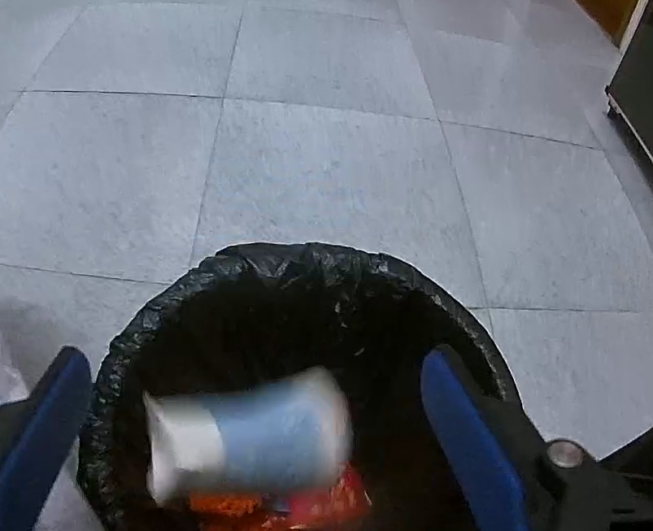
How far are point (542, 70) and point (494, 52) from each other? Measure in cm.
~17.1 centimetres
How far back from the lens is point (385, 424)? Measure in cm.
About 51.7 centimetres from the camera.
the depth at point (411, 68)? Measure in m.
Looks like 1.223 metres.
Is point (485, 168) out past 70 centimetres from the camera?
yes
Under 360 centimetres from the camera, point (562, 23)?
yes
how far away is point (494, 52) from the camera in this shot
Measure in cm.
Point (494, 52) sits about 137.6 centimetres away.
